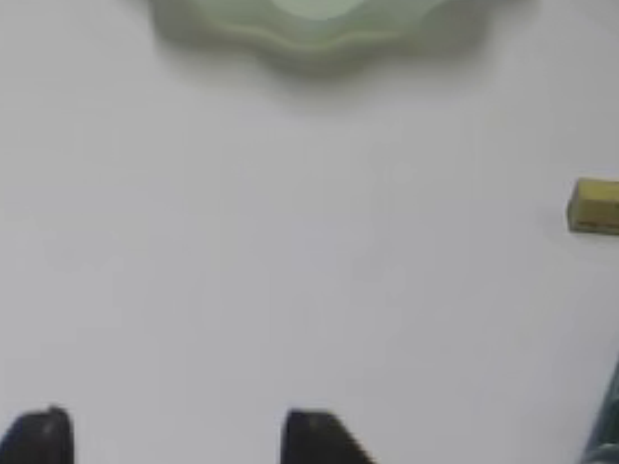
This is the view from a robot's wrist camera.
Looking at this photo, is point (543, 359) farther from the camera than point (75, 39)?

no

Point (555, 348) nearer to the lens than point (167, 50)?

yes

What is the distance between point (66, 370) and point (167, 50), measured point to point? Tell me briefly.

In the real scene, point (66, 370) and point (167, 50) are separated by 19.4 cm, point to point.

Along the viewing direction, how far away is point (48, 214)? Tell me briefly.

The camera is separated from point (48, 214) by 46.6 cm.

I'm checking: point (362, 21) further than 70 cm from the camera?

no

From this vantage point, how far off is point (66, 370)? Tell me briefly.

In camera coordinates, point (66, 370) has a depth of 41.5 cm.

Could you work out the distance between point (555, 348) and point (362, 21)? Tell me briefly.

From point (555, 348) to point (362, 21) it is 17.6 cm.

